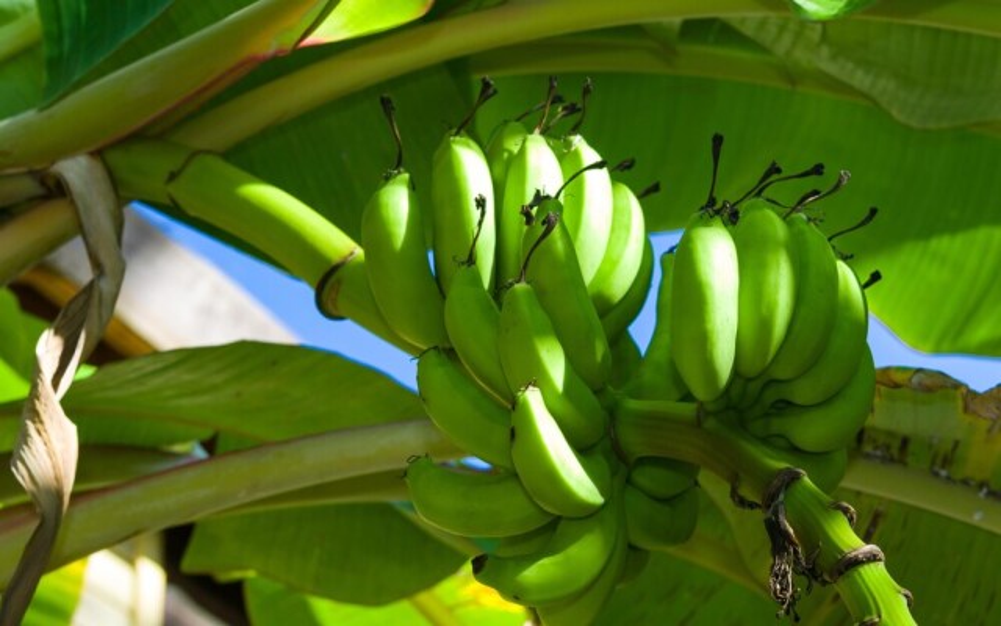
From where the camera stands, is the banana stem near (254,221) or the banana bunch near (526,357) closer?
Pretty sure it's the banana bunch.
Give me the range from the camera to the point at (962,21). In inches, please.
Roughly 74.8 in.
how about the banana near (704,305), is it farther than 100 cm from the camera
Yes.
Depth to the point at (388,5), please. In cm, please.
The depth is 169.8 cm.
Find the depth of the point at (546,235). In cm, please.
It's roughly 148.2 cm from the lens.
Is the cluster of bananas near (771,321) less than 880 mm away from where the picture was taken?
No.
